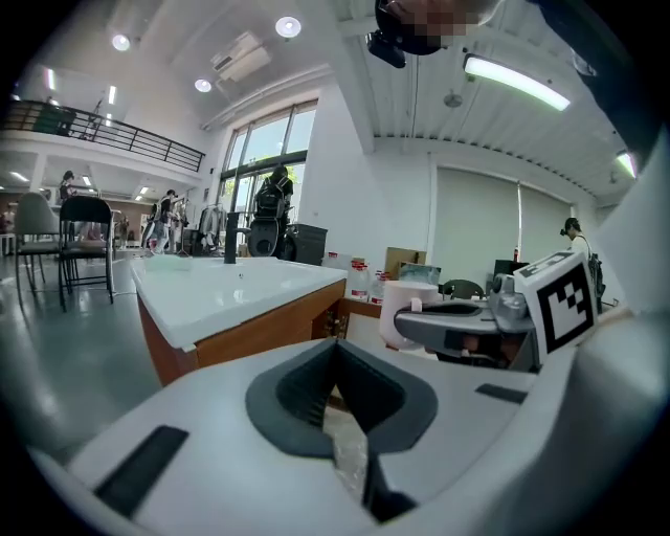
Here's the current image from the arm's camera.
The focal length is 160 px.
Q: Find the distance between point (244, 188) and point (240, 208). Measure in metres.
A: About 0.573 metres, straight-line.
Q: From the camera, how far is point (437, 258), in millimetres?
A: It's roughly 2244 millimetres from the lens.
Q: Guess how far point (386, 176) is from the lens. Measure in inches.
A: Point (386, 176) sits about 91.9 inches away.
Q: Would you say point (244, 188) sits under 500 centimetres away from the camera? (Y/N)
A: Y
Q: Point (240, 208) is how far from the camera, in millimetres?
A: It's roughly 3830 millimetres from the lens.
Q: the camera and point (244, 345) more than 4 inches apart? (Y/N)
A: Y
